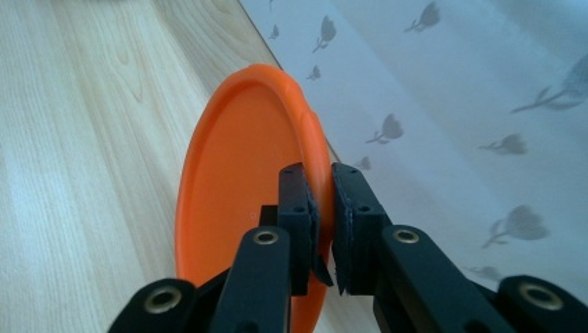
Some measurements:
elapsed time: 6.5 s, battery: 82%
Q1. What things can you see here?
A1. I can see a black gripper, a round orange item, a light wood-grain surface and a pale surface printed with flowers.

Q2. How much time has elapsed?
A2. The elapsed time is 6.5 seconds.

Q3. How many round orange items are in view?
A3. Just one

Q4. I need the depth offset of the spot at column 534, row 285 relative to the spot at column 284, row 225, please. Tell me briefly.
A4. Estimated -2.0 centimeters.

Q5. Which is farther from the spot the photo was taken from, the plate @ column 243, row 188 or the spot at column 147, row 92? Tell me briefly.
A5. The spot at column 147, row 92 is farther.

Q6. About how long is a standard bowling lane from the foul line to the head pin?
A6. About 18 metres (60 feet)

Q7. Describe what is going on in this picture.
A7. A black robot gripper is holding a round orange item by its rim. Behind it are a pale wood-grain surface and a light surface with a grey floral pattern.

